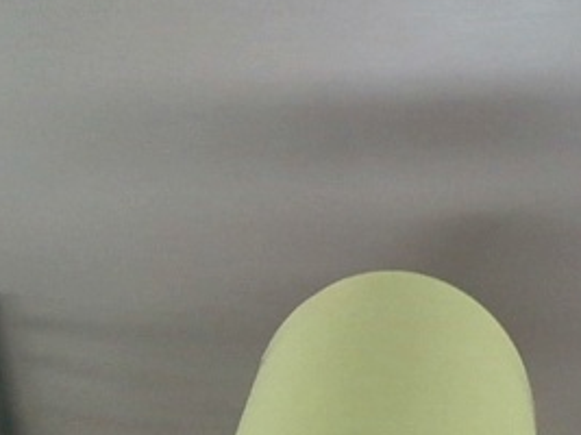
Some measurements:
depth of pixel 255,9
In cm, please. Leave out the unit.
37
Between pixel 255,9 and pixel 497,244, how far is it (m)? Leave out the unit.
0.15
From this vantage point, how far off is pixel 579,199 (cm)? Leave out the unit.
36
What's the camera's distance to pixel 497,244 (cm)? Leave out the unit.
37
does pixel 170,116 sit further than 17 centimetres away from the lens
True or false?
True.
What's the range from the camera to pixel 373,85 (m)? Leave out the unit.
0.37
